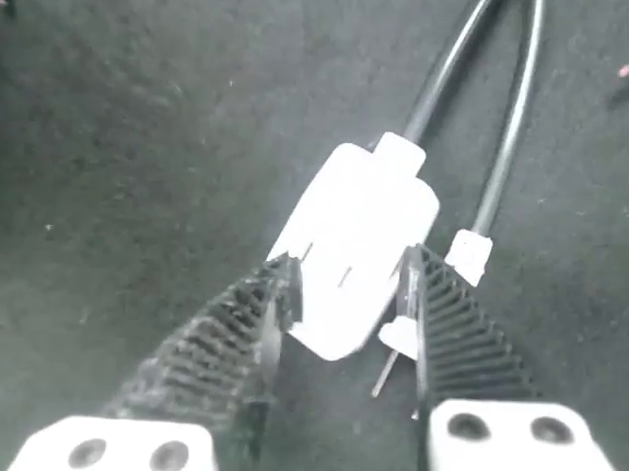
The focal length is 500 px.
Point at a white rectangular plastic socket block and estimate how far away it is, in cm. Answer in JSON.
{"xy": [365, 208], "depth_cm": 12.4}
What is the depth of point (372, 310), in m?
0.125
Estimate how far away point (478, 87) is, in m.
0.140
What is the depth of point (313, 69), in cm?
14.1
